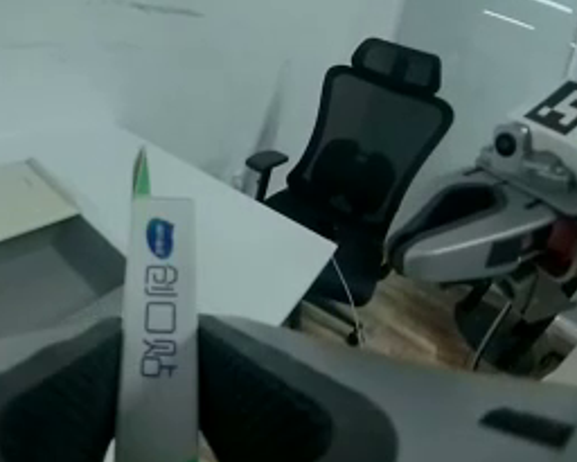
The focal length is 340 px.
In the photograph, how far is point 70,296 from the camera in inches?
11.92

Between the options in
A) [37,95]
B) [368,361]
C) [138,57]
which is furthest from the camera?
[138,57]

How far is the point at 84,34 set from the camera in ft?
1.62

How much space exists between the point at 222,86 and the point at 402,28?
4.529ft

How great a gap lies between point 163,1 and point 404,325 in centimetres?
163.0

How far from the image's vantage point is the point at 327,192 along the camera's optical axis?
1364mm

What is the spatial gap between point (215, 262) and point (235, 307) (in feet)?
0.26

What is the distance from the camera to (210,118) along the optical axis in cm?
103.9

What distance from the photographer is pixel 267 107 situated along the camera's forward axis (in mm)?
1353

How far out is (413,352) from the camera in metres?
1.55

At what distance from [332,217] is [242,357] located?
128.3 cm

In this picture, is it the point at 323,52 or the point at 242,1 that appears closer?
the point at 242,1

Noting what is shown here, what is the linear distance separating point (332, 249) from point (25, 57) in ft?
2.06

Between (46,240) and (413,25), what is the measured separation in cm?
213.1

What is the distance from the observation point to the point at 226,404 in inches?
3.59

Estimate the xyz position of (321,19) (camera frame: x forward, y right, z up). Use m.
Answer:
(1.380, 0.201, 0.914)

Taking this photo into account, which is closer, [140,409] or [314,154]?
[140,409]

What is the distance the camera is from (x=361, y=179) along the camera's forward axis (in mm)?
1310

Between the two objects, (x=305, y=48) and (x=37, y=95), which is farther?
(x=305, y=48)

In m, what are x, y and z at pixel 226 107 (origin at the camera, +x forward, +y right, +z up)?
(1.091, -0.193, 0.416)

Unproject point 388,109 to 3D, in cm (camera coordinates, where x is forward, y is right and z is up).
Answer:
(123.1, 37.8, 41.9)

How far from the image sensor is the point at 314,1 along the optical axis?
1255mm

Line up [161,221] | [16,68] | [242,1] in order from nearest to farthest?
[161,221]
[16,68]
[242,1]
